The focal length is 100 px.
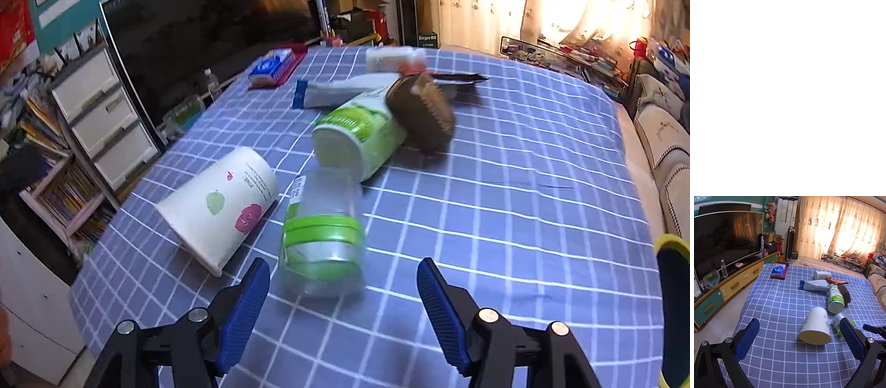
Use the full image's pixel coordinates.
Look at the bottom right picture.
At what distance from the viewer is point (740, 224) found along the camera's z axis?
46.33 inches

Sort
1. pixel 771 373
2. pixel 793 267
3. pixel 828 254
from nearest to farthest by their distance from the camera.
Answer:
1. pixel 771 373
2. pixel 793 267
3. pixel 828 254

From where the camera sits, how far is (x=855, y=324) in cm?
27.2

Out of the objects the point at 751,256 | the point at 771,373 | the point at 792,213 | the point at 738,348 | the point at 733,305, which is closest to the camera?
the point at 738,348

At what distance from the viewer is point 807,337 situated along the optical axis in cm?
21.2

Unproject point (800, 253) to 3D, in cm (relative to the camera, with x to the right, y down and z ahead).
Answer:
(31.6, -116.4, 285.3)

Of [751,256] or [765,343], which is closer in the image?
[765,343]

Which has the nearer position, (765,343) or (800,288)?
(765,343)

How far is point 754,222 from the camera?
143.4 centimetres

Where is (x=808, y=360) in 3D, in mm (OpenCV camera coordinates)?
(39, 162, 189)

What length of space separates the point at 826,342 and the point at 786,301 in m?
0.191

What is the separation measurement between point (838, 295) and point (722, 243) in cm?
155.8

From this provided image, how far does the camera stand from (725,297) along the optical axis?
45.47 inches

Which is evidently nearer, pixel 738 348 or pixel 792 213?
pixel 738 348

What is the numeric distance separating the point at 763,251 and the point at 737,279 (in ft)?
2.719

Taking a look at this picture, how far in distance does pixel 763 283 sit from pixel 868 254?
2999mm

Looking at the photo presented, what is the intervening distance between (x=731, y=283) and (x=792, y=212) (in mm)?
2193

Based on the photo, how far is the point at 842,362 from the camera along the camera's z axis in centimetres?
17.6

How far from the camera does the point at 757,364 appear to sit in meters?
0.172

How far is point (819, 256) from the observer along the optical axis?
8.895 feet

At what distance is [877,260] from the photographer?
62.21 inches

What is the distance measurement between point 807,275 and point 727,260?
4.510ft

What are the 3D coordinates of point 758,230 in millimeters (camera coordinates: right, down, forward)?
(-648, -1203, 1625)
